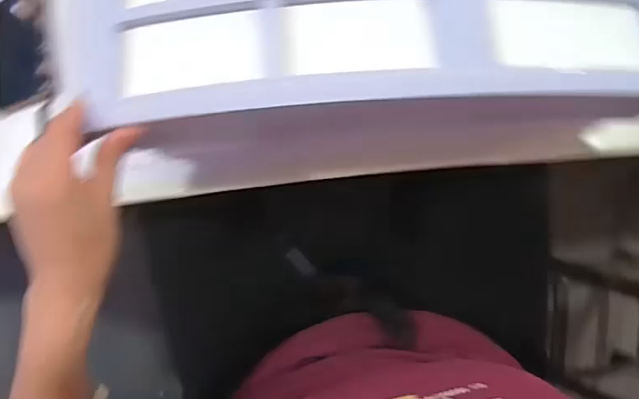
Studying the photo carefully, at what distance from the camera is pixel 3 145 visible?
0.454 metres

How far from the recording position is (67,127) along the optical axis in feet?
0.972

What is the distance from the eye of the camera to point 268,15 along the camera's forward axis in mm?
314

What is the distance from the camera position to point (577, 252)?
44.32 inches

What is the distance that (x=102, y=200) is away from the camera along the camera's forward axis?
0.294 meters

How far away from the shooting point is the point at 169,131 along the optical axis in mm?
429

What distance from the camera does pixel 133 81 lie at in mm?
323
